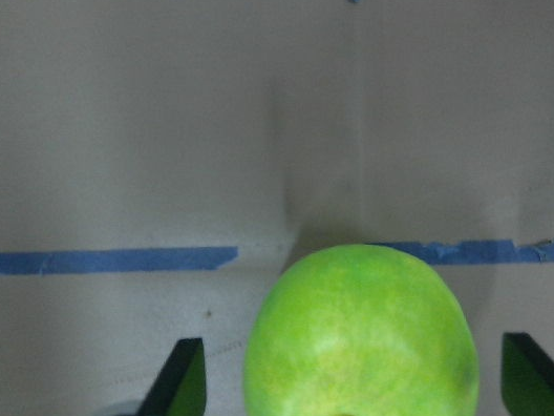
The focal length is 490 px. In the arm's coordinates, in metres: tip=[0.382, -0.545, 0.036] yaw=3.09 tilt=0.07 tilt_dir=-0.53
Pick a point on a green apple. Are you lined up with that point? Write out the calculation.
Green apple: at (361, 338)
Spot straight below the gripper: (349, 346)
Error right in the image ≈ 0.003 m
Error up in the image ≈ 0.012 m
Image right, in the arm's axes = (cos(yaw), sin(yaw)) = (cos(3.09), sin(3.09)) = (-0.999, 0.052)
Image up, in the arm's axes = (-sin(yaw), cos(yaw)) = (-0.052, -0.999)
Move = error right × image right + error up × image up = 0.003 × (-0.999, 0.052) + 0.012 × (-0.052, -0.999) = (-0.004, -0.012) m
Goal = tip + move = (0.382, -0.545) + (-0.004, -0.012) = (0.378, -0.557) m
Length of the move = √((-0.004)² + (-0.012)²) = 0.013 m
Lined up (within 0.02 m)? 0.013 < 0.02, so yes
